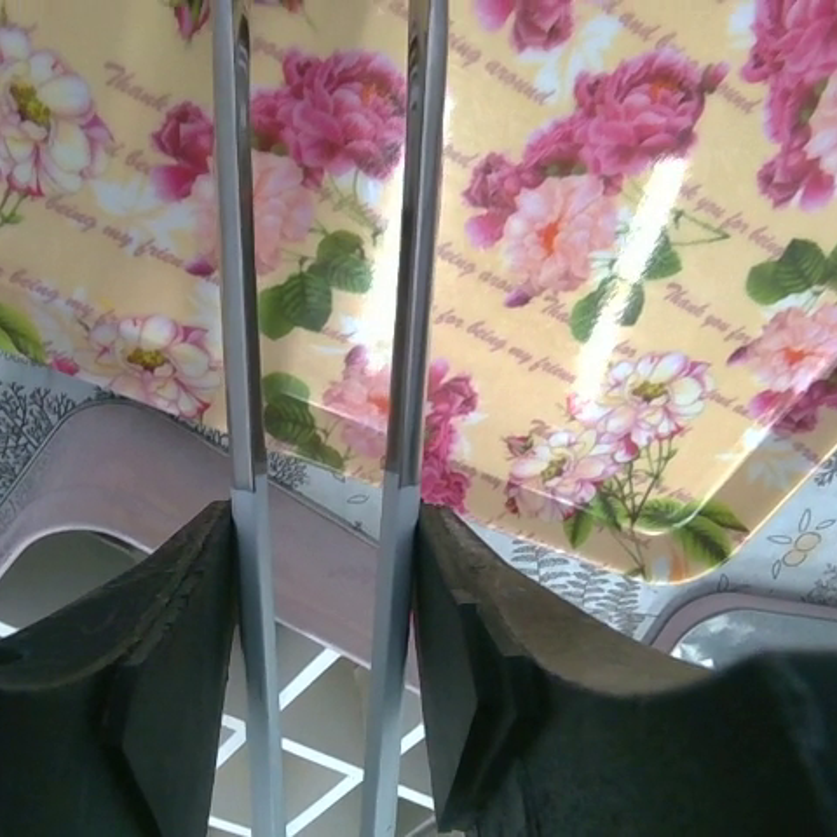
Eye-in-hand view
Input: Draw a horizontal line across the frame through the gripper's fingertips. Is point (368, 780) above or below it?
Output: below
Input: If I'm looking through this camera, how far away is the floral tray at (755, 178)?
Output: approx. 0.195 m
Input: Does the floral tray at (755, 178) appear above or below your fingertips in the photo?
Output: above
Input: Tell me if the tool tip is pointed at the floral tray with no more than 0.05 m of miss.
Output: no
